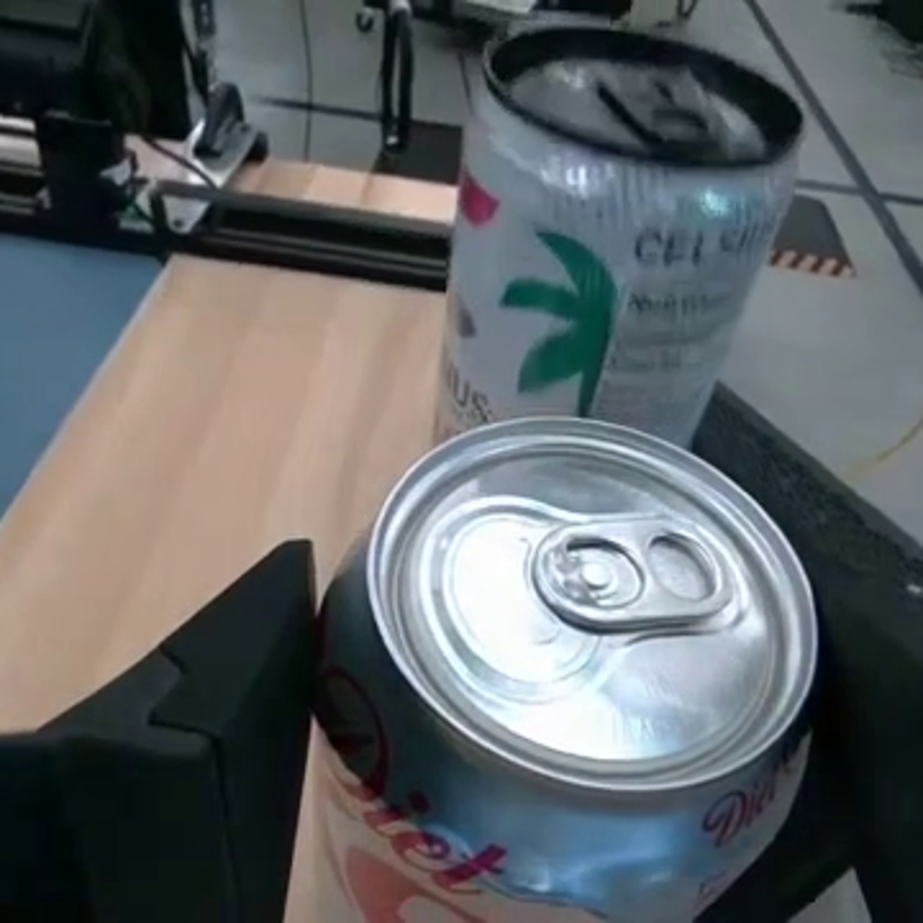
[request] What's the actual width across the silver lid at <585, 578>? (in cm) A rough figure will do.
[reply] 5
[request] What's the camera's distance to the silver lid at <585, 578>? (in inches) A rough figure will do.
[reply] 4
